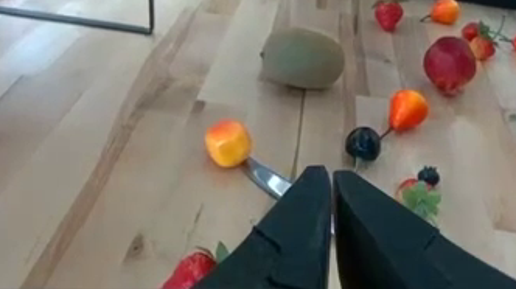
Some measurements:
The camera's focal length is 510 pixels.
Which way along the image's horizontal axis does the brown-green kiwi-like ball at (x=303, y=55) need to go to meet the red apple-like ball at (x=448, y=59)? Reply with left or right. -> Right.
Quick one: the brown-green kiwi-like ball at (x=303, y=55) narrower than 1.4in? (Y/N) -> N.
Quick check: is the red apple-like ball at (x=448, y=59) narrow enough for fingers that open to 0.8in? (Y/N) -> N.
